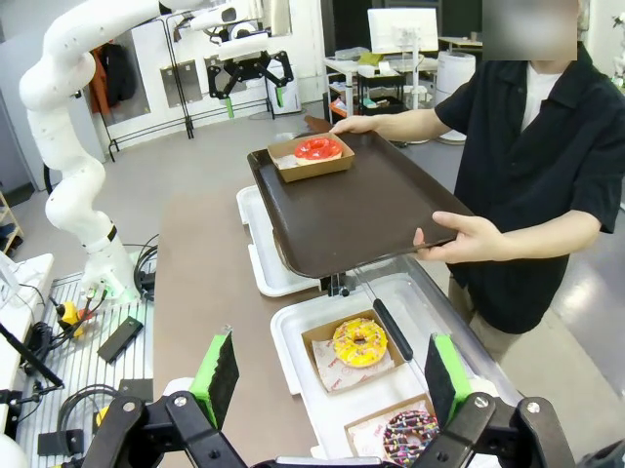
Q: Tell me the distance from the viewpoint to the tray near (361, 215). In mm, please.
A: Somewhere near 560 mm.
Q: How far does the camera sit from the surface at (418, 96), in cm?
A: Roughly 298.2 cm from the viewpoint.
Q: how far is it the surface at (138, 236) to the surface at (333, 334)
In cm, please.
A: Just about 228.0 cm.
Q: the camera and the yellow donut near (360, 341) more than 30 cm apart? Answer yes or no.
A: yes
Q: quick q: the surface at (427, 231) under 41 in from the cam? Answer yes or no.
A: yes
